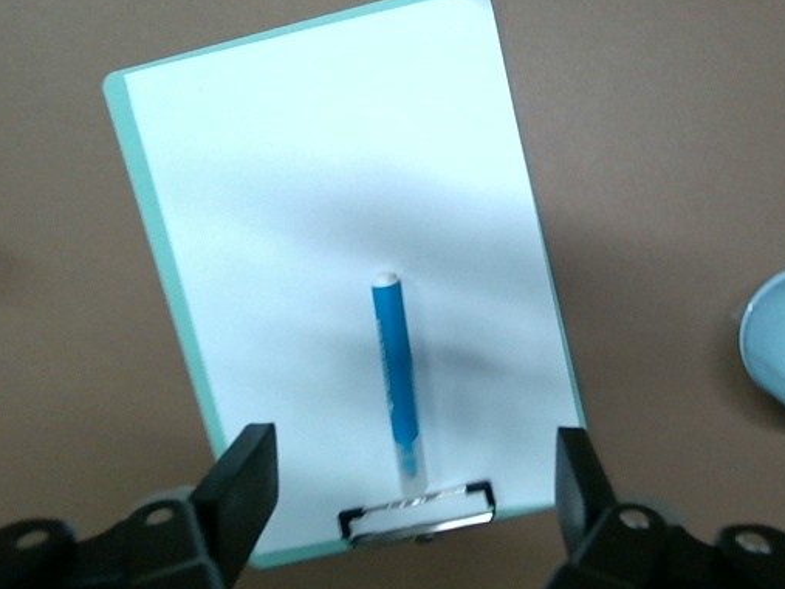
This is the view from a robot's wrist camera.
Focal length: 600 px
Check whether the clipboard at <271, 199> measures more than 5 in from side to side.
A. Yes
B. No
A

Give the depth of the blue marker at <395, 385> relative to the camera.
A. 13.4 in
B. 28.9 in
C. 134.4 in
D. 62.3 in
A

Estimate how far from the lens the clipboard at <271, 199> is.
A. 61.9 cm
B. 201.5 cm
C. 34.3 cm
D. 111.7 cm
C

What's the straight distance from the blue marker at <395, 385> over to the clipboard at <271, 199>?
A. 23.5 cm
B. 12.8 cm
B

